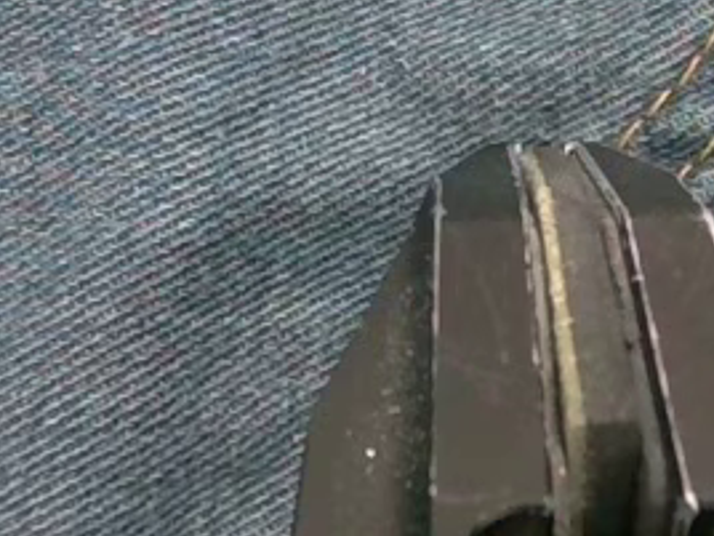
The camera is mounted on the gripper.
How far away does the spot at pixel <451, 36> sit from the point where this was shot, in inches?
Around 3.9 in.
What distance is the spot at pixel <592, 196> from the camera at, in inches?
I'd say 3.0 in.
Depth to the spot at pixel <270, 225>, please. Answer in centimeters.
Depth: 9.6 cm.
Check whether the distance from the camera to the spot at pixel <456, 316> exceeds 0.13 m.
No.
